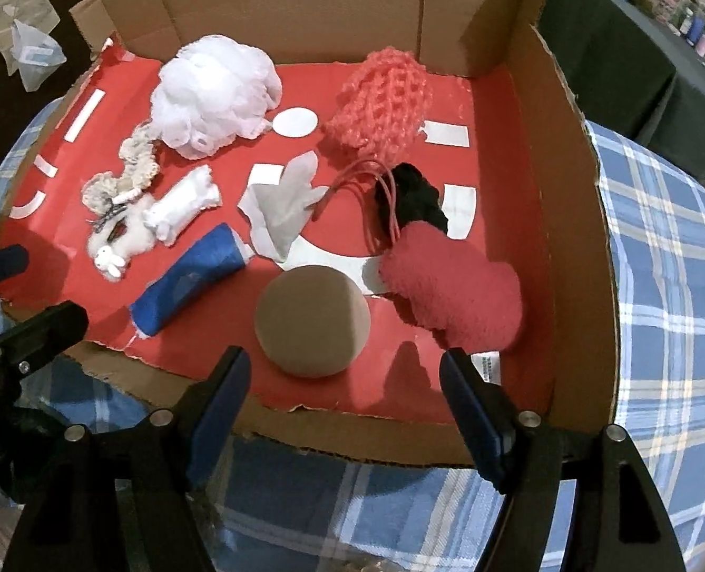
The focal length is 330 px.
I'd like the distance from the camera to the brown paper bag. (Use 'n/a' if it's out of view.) n/a
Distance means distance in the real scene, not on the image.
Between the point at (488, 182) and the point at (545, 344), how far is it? From the point at (545, 344) to the point at (488, 182) it is 10.5 cm.
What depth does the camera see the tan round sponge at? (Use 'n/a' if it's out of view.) Seen from the camera, the tan round sponge lies at a depth of 14.7 cm.
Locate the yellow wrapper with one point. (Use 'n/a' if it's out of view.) n/a
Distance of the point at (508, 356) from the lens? Measured from the camera, the point at (508, 356) is 13.7 cm away.
